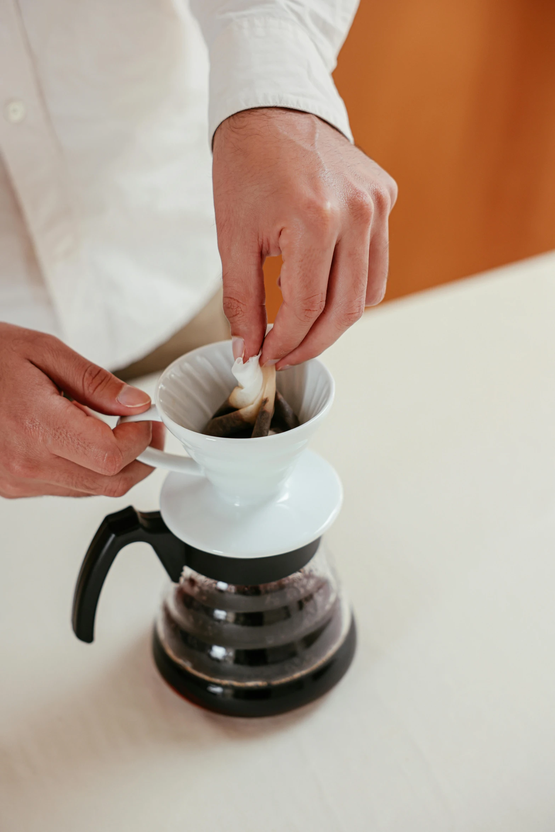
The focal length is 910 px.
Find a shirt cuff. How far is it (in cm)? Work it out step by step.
Position in the image: (270, 73)
Edges: (210, 55), (342, 100)
Span in the image = √((342 − 210)² + (100 − 55)²) = 139 px
Real span ≈ 8.6 cm
Distance = focal length × real span / span in the image = 910 × 8.6 / 139 = 56.3 cm
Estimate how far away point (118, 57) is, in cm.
73.6
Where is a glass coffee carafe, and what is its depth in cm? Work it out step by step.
Position in the image: (233, 620)
Edges: (83, 562), (348, 665)
Span in the image = √((348 − 83)² + (665 − 562)²) = 284 px
Real span ≈ 17.0 cm
Distance = focal length × real span / span in the image = 910 × 17.0 / 284 = 54.5 cm
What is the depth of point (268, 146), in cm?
50.9
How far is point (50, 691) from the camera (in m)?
0.567
